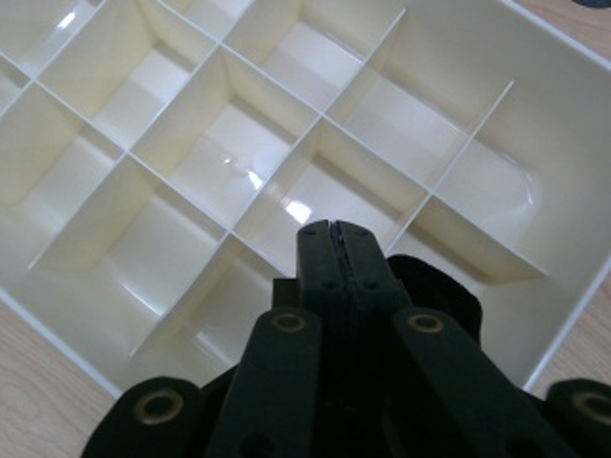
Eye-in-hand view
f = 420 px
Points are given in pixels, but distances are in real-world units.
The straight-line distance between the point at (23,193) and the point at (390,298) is 21.9 centimeters.
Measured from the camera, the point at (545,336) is 14.2 centimeters away.
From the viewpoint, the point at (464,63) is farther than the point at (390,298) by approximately 11.2 centimeters.
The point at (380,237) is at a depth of 21.8 centimeters.
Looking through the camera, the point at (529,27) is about 15.8 centimeters away.
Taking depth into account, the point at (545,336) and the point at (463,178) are 10.3 centimeters apart.
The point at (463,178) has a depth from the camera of 22.4 centimeters.
